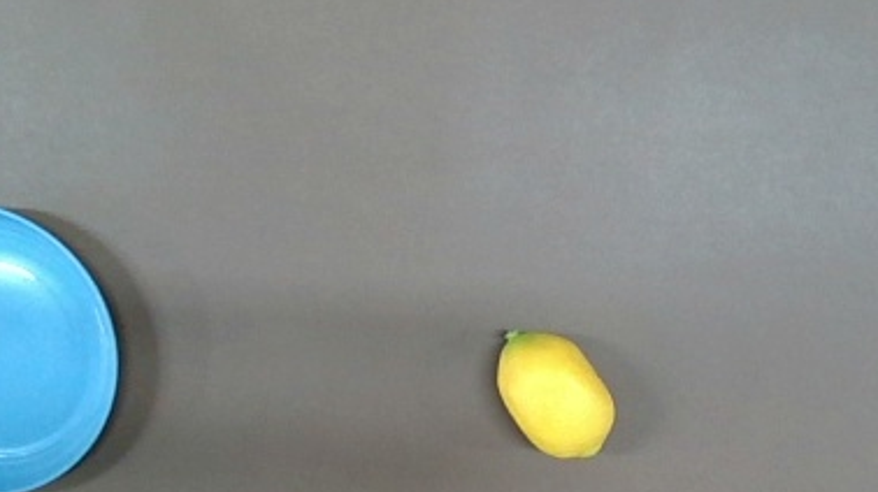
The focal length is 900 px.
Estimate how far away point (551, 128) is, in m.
0.570
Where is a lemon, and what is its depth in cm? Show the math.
Pixel: (556, 395)
Edge pixels: (513, 333), (594, 454)
Size in the image = sqrt((594 - 513)**2 + (454 - 333)**2) = 146 px
Actual size ~ 9.1 cm
Depth = focal length * actual size / size in the image = 900 * 9.1 / 146 = 56.1 cm
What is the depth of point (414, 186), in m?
0.581
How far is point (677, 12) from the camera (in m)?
0.555
